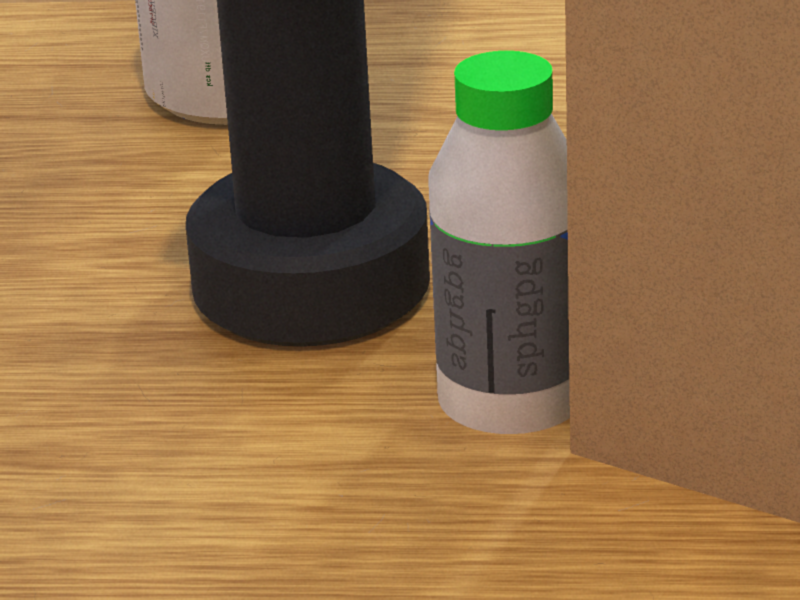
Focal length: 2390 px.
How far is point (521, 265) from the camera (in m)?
0.736
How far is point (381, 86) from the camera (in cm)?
100.1
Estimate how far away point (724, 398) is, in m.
0.712
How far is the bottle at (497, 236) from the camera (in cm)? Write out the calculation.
Real size ≈ 12.2 cm
Edges: (495, 51), (501, 433)
Size in pixels = √((501 - 495)² + (433 - 51)²) = 382 px
Distance = focal length × real size / size in pixels = 2390 × 12.2 / 382 = 76.3 cm
